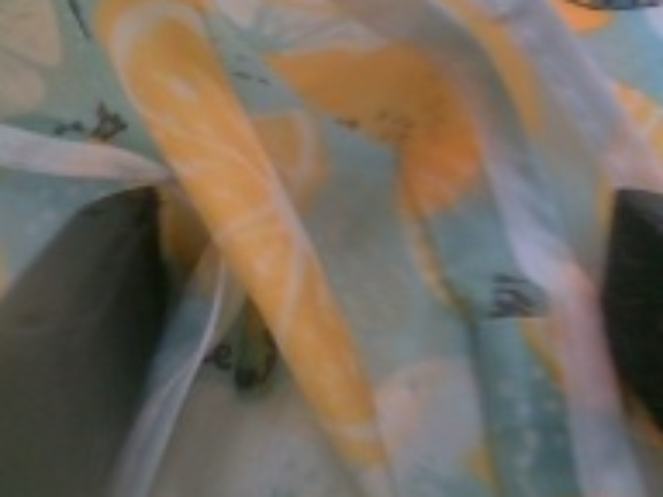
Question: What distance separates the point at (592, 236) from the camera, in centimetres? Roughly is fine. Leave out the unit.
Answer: 10

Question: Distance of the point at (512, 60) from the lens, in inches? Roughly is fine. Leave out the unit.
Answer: 4

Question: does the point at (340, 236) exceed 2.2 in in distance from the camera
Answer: Yes

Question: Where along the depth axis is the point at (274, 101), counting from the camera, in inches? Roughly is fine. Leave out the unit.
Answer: 4

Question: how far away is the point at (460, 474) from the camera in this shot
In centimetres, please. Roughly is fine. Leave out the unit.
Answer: 9

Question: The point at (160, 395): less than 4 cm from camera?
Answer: No

